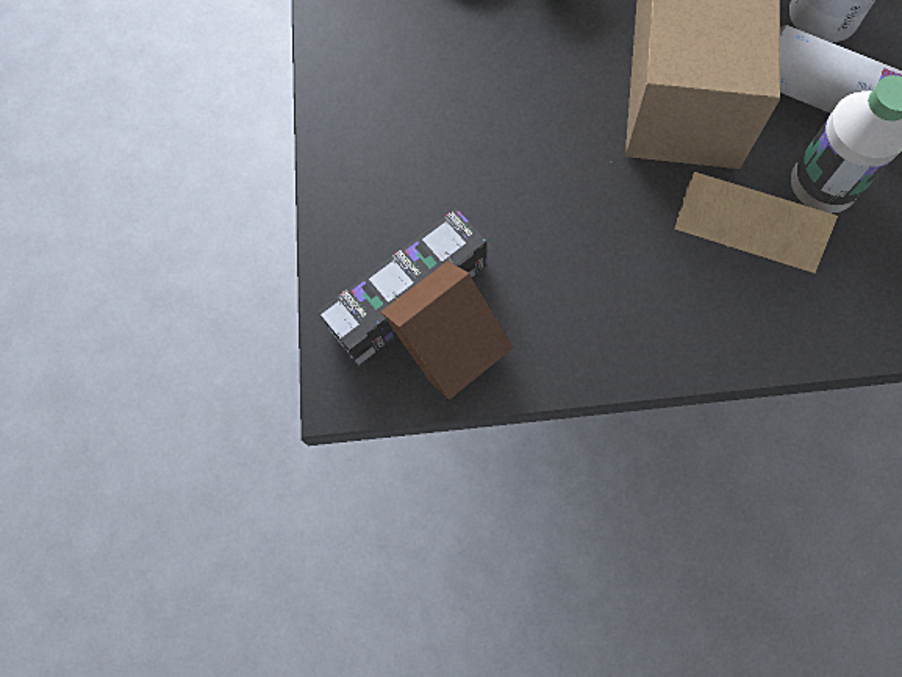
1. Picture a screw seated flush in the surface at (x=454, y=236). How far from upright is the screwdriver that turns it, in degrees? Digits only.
0
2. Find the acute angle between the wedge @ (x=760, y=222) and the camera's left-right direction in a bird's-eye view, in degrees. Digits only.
21
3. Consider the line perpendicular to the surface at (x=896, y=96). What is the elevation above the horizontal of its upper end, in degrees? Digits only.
90
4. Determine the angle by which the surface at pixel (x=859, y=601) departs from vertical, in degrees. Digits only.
90
